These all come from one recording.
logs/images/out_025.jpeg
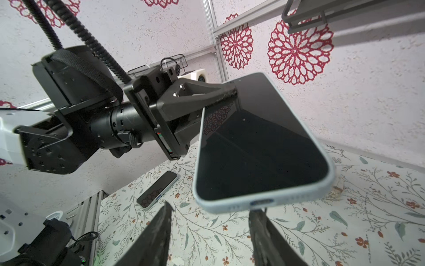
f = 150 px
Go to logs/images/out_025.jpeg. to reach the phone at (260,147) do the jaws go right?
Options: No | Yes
Yes

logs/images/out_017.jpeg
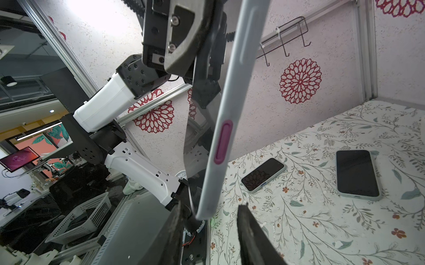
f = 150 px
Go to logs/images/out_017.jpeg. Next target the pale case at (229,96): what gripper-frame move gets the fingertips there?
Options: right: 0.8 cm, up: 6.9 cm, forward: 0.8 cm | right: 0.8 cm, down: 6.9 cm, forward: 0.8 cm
right: 0.8 cm, up: 6.9 cm, forward: 0.8 cm

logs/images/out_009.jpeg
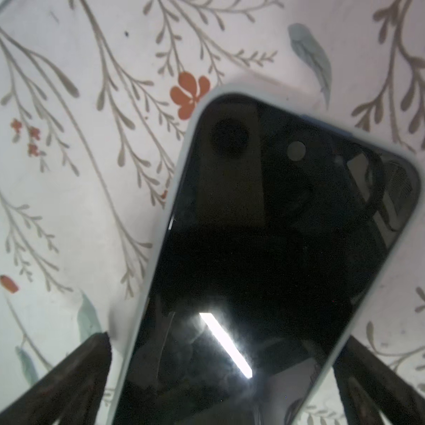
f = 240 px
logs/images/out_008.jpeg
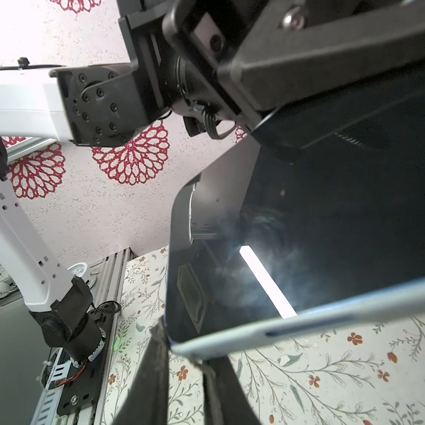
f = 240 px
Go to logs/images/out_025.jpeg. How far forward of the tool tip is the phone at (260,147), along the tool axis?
1.1 cm

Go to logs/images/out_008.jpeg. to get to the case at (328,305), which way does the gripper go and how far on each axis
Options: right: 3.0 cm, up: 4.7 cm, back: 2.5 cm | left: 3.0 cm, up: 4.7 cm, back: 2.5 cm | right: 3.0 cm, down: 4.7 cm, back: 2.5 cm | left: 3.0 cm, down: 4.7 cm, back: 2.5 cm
right: 3.0 cm, up: 4.7 cm, back: 2.5 cm

